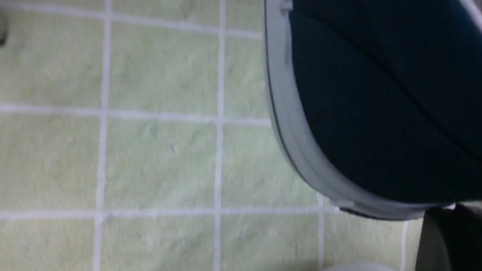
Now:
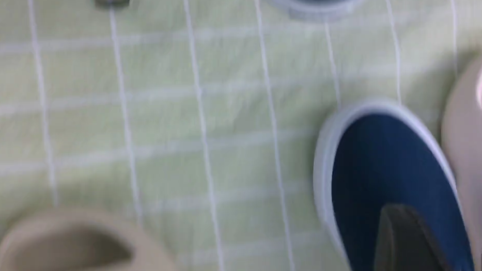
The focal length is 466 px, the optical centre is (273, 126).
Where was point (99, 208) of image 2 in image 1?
out of view
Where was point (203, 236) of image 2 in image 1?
out of view
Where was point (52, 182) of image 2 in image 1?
out of view
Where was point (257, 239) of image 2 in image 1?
out of view
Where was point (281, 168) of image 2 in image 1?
out of view
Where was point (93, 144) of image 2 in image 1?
out of view
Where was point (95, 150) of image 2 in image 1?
out of view
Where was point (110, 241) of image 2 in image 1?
out of view
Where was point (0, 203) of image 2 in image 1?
out of view
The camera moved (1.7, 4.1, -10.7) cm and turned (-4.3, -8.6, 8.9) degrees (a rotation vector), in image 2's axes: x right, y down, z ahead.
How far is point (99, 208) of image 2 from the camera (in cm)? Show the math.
In image 1: out of view, so can't triangulate
Estimated depth ~ 28.8 cm
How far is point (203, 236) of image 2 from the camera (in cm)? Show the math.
In image 1: out of view, so can't triangulate
Estimated depth ~ 30.1 cm
